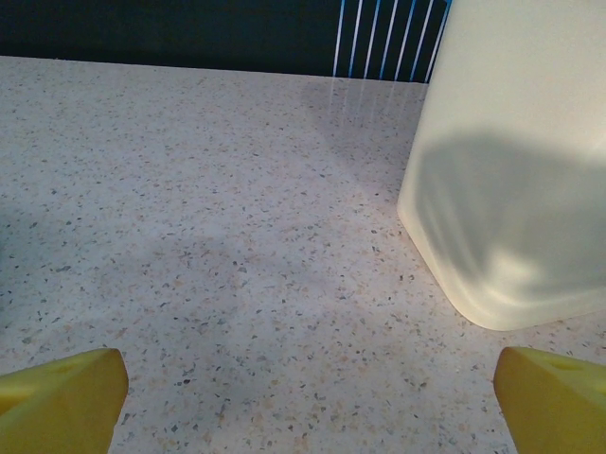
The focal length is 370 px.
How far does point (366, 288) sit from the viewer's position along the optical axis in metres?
0.217

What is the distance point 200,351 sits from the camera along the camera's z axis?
18.2 cm

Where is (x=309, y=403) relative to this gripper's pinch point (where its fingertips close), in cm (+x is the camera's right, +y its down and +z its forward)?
(0.1, 4.4, 7.5)

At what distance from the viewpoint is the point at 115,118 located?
0.326 m

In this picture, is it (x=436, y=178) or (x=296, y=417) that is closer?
(x=296, y=417)

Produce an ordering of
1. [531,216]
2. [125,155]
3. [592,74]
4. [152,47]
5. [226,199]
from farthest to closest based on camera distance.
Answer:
[152,47] → [125,155] → [226,199] → [531,216] → [592,74]

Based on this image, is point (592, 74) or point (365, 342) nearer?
point (592, 74)

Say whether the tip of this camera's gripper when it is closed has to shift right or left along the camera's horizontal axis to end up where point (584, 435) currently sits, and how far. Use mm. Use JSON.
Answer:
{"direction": "right", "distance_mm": 48}

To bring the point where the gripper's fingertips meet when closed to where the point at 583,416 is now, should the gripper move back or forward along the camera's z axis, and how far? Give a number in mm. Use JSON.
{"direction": "back", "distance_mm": 28}

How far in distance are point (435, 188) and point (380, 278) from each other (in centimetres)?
6.2

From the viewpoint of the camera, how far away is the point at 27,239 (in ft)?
0.731

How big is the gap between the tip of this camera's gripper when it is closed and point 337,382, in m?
0.093

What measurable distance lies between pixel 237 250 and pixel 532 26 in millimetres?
180

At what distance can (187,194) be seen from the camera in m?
0.263

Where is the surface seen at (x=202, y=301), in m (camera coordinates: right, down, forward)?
(-0.056, 0.038, 0.202)

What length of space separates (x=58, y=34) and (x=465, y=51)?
44.5 cm

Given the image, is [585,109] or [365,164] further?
[365,164]

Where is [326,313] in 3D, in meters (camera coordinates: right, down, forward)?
(0.012, 0.045, 0.203)

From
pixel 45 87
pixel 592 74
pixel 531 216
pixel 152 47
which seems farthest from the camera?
pixel 152 47

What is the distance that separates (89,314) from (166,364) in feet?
0.172

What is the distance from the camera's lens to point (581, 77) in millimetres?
121

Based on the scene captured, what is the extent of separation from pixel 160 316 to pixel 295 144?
18.5cm

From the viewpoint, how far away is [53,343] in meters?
0.179

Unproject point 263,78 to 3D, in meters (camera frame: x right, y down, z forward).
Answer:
(-0.044, -0.165, 0.402)

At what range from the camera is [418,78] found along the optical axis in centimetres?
44.7

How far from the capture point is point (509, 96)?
0.151 m

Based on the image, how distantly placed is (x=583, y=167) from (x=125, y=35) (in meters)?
0.455
